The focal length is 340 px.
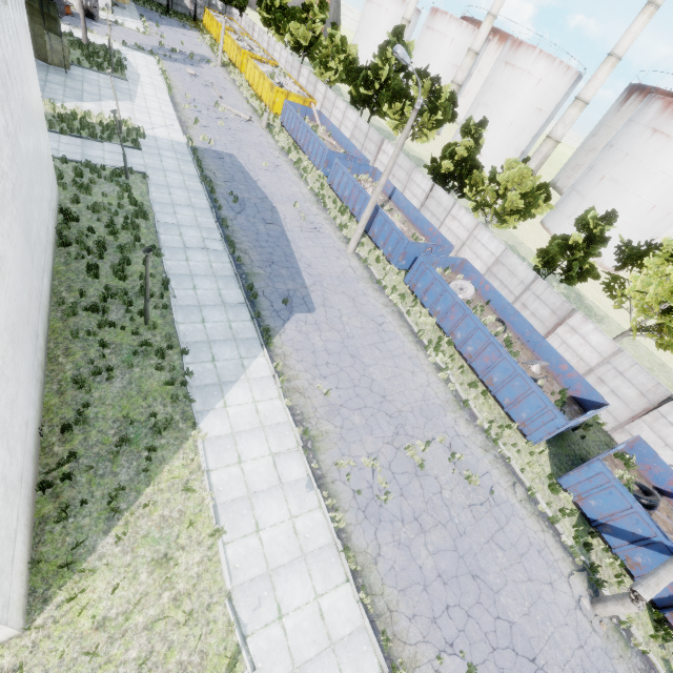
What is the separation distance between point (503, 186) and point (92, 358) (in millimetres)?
28261

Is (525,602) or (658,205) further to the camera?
(658,205)

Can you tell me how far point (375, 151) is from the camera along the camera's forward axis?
110ft

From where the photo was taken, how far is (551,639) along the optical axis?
33.5ft

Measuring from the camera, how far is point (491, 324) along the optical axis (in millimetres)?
19891

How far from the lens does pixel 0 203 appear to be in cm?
709

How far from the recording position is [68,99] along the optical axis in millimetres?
22125

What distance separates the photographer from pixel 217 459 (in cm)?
1016

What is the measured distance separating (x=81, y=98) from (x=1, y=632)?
29660 mm

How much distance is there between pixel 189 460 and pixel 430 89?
37.3m

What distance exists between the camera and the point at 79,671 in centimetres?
652

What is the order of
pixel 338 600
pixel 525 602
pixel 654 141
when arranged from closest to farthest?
pixel 338 600, pixel 525 602, pixel 654 141

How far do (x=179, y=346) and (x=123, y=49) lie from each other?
38.7 meters

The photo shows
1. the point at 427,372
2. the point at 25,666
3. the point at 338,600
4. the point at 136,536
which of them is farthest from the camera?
the point at 427,372

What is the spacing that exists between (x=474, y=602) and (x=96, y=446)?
1187 centimetres

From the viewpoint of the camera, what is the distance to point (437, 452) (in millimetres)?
13398

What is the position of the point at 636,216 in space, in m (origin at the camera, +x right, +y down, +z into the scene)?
(36.80, -14.76, 41.25)

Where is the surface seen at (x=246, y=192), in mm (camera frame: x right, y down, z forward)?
(-6003, -9584, 22469)

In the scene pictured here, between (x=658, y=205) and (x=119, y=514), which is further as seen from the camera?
(x=658, y=205)

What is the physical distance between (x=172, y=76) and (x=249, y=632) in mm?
43941

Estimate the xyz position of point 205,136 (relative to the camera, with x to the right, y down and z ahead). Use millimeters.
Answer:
(-9848, -15069, 25312)

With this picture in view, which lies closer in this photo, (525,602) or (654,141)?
(525,602)

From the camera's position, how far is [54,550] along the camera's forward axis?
296 inches
